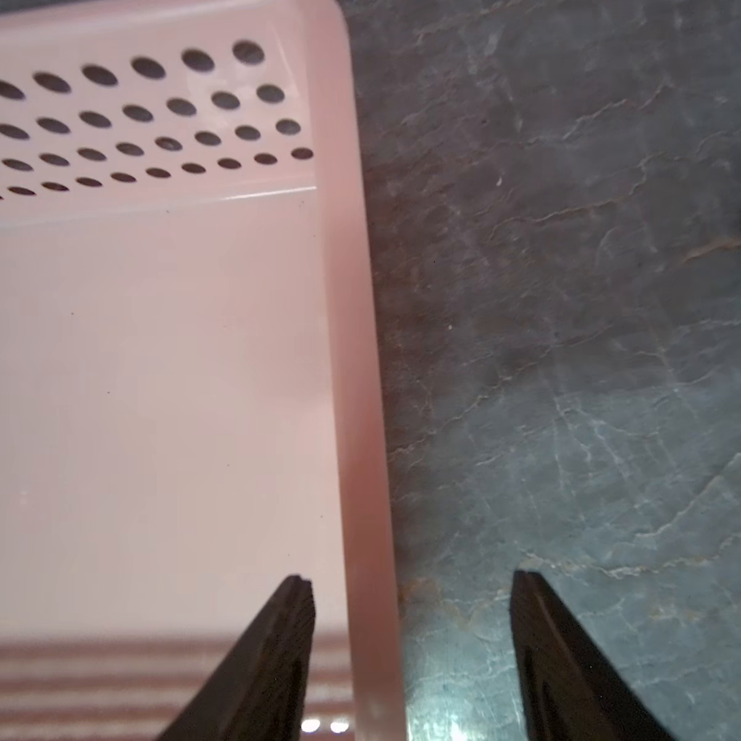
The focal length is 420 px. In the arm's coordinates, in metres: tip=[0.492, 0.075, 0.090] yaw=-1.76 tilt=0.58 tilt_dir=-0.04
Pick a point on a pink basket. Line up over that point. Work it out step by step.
Pink basket: at (363, 321)
Spot straight below the gripper: (409, 599)
Offset right in the image: about -0.010 m
Offset up in the image: about 0.059 m
Image right, in the arm's axes = (cos(yaw), sin(yaw)) = (cos(-1.76), sin(-1.76)) = (-0.188, -0.982)
Image up, in the arm's axes = (-sin(yaw), cos(yaw)) = (0.982, -0.188)
Move = offset right * image right + offset up * image up = -0.010 * (-0.188, -0.982) + 0.059 * (0.982, -0.188) = (0.060, -0.001) m
Goal = tip + move = (0.492, 0.075) + (0.060, -0.001) = (0.552, 0.074) m
Length of the move = sqrt(0.060^2 + (-0.001)^2) = 0.060 m
Lined up to begin with (within 0.02 m)? 0.060 >= 0.02, so no
